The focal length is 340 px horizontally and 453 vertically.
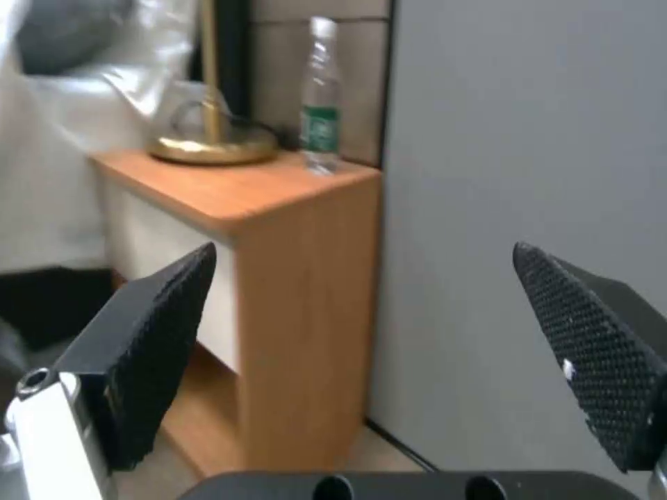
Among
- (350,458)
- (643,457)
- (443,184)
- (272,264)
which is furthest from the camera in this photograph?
(350,458)

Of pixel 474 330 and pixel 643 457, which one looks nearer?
pixel 643 457

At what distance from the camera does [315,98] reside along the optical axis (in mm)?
530

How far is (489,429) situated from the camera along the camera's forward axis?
57.6cm

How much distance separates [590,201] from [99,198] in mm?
766

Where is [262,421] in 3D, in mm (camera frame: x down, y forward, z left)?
(181, 468, 100)

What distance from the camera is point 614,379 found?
0.076m

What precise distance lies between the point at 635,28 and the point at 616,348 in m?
0.441

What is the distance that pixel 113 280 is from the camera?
0.652 meters

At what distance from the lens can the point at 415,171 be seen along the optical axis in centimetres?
56.9

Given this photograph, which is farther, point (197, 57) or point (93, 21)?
point (197, 57)

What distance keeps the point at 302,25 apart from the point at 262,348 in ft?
1.646

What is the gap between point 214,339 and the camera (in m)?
0.439

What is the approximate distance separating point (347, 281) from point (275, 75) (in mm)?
408

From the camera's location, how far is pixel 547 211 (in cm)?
45.5

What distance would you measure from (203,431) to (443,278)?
19.21 inches

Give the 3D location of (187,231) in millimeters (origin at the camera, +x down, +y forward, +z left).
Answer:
(-16, 421, 183)

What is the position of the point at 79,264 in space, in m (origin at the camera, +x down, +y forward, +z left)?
(0.023, 0.597, 0.454)

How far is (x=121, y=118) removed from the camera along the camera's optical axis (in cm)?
60.6

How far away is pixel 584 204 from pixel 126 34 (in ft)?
2.504

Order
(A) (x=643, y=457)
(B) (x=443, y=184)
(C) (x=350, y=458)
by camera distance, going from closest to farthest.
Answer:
1. (A) (x=643, y=457)
2. (B) (x=443, y=184)
3. (C) (x=350, y=458)

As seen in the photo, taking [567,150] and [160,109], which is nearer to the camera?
[567,150]

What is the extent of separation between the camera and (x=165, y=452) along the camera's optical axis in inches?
25.85
